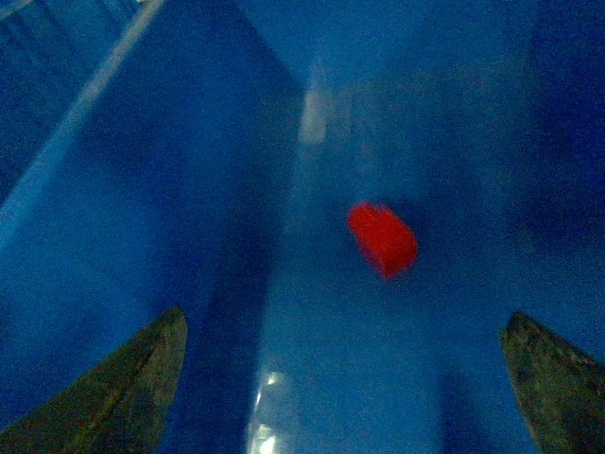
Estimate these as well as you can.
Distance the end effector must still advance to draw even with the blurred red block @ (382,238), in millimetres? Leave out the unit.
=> 172
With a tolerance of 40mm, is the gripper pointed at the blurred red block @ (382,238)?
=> no
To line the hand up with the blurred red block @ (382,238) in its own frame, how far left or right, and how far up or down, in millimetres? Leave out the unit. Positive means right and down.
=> (44, 76)
